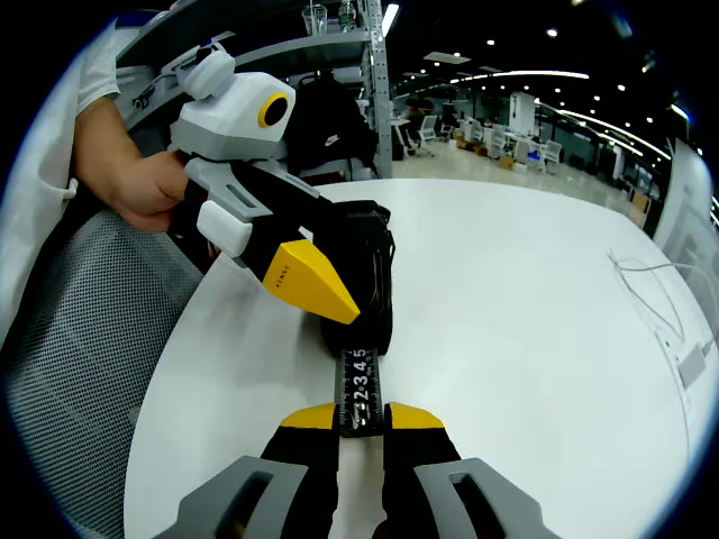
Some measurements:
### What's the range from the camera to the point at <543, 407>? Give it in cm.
10.9 centimeters

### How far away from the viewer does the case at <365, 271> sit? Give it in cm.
12.6 centimeters

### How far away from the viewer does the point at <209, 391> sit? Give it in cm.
13.3 centimeters

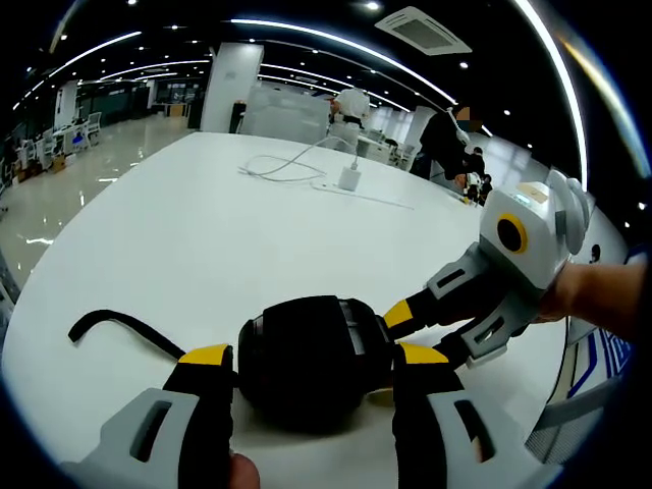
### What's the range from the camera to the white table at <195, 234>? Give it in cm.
23.3 centimeters

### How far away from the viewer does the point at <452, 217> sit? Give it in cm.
66.4 centimeters

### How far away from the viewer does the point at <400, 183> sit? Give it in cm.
79.9 centimeters

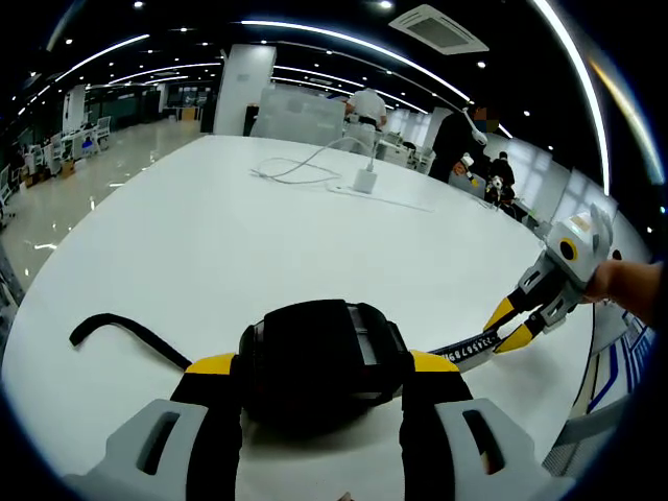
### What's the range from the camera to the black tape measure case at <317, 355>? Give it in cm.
7.3 centimeters

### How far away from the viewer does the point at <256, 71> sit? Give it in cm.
300.0 centimeters

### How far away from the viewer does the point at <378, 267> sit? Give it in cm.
27.2 centimeters

